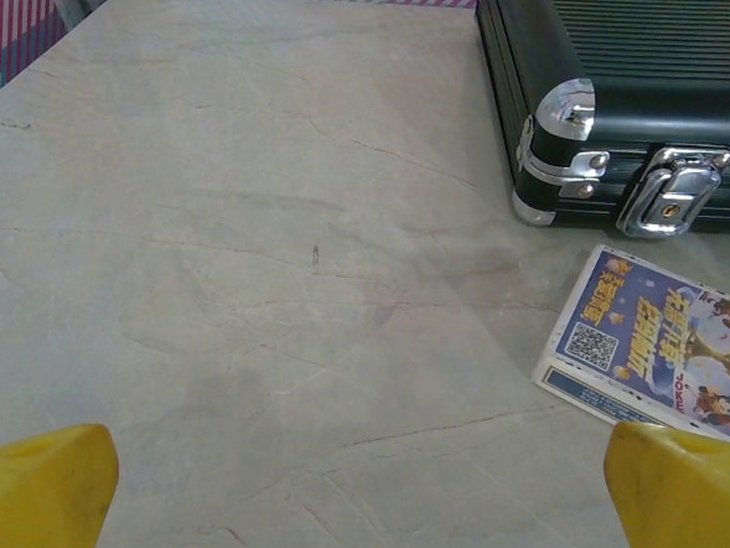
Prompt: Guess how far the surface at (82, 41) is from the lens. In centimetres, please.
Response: 33.3 centimetres

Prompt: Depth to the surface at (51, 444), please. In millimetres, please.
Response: 80 millimetres

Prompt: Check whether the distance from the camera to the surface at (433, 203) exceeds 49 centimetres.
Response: no

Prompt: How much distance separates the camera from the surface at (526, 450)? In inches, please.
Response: 6.1 inches

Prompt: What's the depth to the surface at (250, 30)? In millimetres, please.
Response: 342 millimetres

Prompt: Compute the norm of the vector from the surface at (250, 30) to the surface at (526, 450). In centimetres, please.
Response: 32.4 centimetres

